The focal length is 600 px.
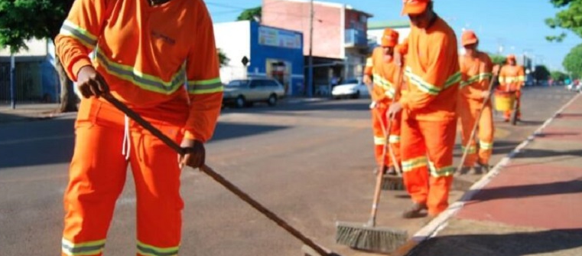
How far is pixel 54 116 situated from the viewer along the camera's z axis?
19411 millimetres

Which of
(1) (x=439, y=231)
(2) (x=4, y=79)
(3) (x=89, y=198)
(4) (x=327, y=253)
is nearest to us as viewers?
(3) (x=89, y=198)

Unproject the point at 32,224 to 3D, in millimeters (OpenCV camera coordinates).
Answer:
(-2190, 819, 5099)

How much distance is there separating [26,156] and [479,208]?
22.8 feet

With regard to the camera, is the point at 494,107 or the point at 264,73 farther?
the point at 264,73

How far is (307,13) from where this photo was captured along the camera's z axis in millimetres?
51262

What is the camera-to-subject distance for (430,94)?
5.08 m

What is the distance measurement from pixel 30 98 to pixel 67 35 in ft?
92.8

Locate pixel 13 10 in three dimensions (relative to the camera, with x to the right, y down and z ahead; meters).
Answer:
(-8.28, -3.50, 17.90)

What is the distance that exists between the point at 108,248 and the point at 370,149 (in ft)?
23.3

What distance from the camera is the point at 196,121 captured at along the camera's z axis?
114 inches

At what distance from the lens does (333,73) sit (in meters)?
50.4

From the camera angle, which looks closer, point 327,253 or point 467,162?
point 327,253

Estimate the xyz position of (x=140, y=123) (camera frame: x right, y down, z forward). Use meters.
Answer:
(-0.66, -0.02, 2.63)

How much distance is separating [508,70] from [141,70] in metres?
15.1

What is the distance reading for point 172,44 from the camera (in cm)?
282

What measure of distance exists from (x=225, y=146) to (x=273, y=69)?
29560 mm

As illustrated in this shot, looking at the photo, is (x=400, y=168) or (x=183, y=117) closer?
(x=183, y=117)

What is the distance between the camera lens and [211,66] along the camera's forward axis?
2996 mm

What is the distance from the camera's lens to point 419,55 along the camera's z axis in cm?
529

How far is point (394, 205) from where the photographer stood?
6.28 m

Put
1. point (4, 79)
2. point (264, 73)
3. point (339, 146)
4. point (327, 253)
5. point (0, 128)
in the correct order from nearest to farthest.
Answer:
point (327, 253)
point (339, 146)
point (0, 128)
point (4, 79)
point (264, 73)

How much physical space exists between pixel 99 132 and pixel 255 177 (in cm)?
507
